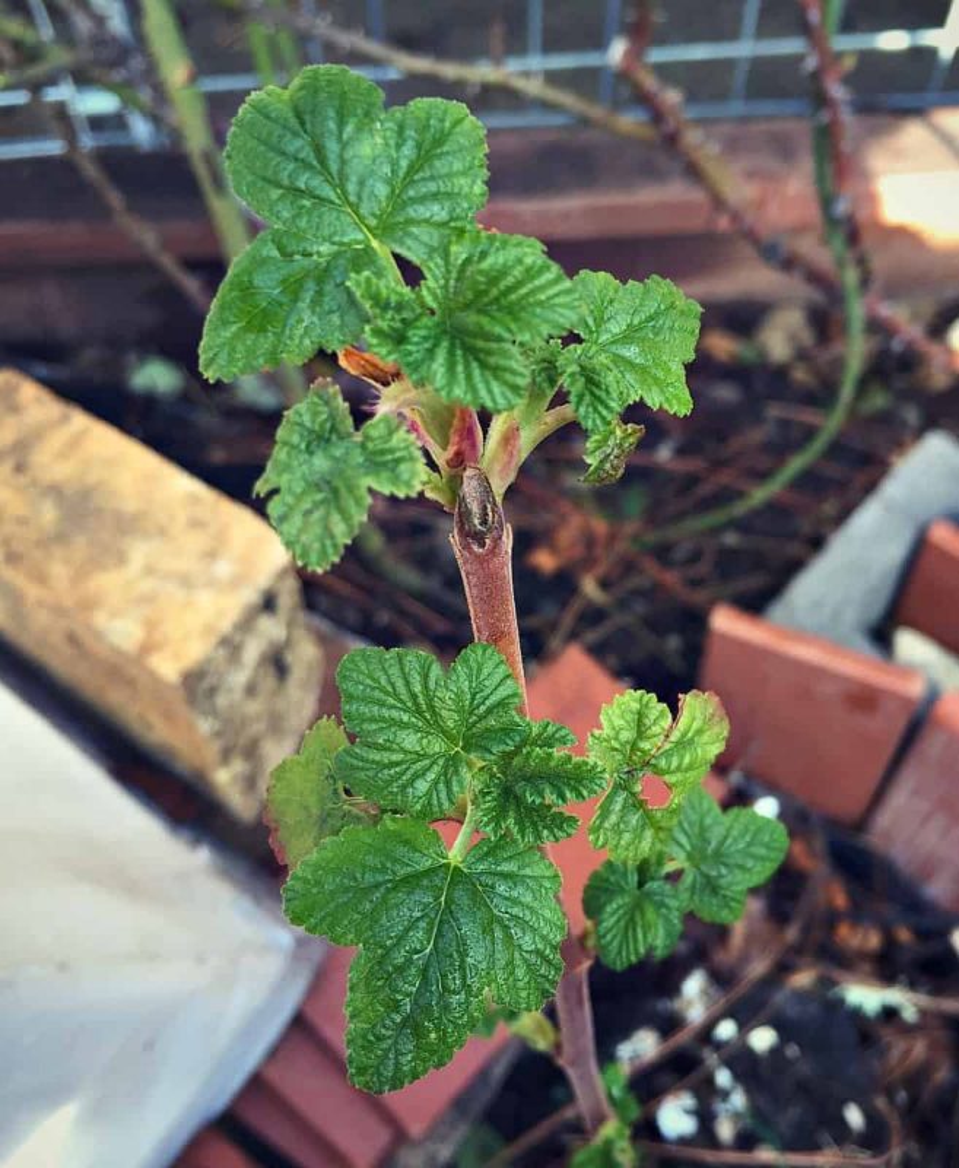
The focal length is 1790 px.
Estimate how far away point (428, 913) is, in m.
0.357
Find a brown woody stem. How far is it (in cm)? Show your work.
Pixel: (499, 631)
Opposite edges: (470, 467), (593, 1127)
Size in the image = √((593 - 470)² + (1127 - 467)²) = 671 px
Actual size ≈ 13.2 cm
Depth = focal length × actual size / size in the image = 1790 × 13.2 / 671 = 35.2 cm
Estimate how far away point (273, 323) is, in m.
0.333
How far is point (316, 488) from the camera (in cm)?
32.4
